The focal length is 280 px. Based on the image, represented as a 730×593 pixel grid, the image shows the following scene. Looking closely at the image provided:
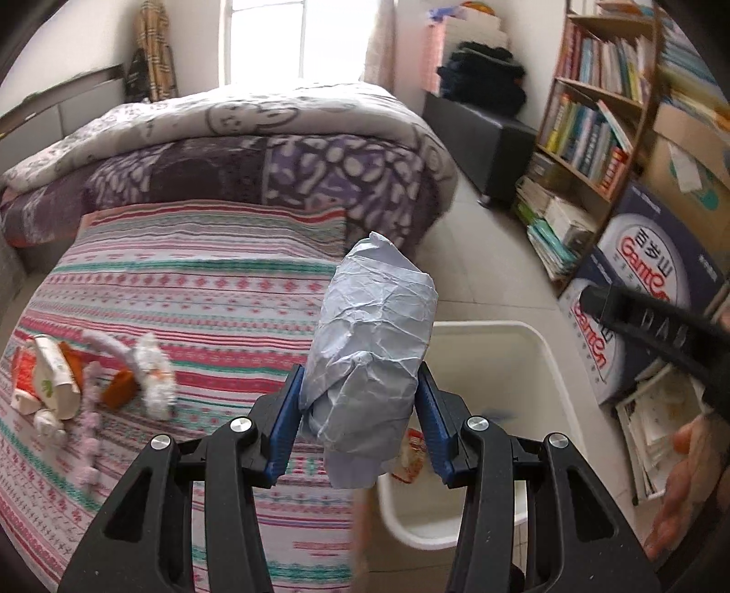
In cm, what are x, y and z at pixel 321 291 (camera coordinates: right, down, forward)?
(-4.3, -1.2, 31.5)

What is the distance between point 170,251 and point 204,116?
34.3cm

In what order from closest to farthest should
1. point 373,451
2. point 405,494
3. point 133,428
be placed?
point 373,451 < point 133,428 < point 405,494

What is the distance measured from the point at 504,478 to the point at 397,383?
4.8 centimetres

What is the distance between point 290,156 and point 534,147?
3.159 feet

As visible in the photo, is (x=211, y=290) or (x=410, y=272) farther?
(x=211, y=290)

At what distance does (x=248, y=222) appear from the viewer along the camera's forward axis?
0.402 m

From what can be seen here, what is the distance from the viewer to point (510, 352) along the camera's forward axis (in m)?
0.322

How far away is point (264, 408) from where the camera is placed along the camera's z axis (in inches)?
3.30

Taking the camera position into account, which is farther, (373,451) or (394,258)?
(394,258)

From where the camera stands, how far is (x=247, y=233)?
1.250 feet

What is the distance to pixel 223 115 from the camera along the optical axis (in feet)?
1.432

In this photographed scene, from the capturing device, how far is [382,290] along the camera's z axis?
108 mm

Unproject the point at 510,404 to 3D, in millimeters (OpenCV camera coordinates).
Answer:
(214, 145, 340)

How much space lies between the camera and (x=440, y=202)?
551 millimetres

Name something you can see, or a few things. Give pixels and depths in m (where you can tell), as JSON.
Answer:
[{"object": "white printed carton", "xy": [57, 381]}, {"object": "striped bedspread", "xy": [183, 292], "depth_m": 0.292}, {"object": "fluffy white-and-pink strip", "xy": [151, 379], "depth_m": 0.193}]

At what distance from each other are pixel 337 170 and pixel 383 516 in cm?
46.8

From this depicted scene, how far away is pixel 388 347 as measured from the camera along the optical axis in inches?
3.77
